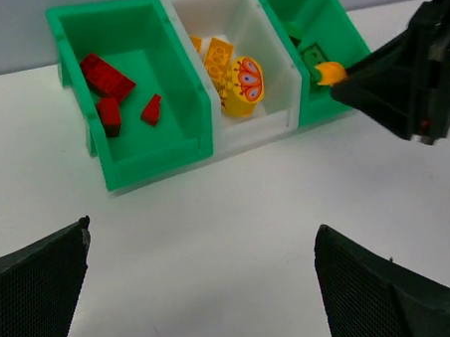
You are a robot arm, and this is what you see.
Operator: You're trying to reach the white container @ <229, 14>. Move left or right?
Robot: It's right for the white container @ <229, 14>.
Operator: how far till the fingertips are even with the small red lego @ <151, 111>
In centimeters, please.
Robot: Roughly 26.1 centimeters ahead of the tips.
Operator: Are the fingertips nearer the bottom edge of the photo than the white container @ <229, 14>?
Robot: Yes.
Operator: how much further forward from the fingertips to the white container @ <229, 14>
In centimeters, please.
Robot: 40.1 centimeters along the approach axis.
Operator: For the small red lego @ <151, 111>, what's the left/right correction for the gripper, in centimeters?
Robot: Around 7.0 centimeters to the left.
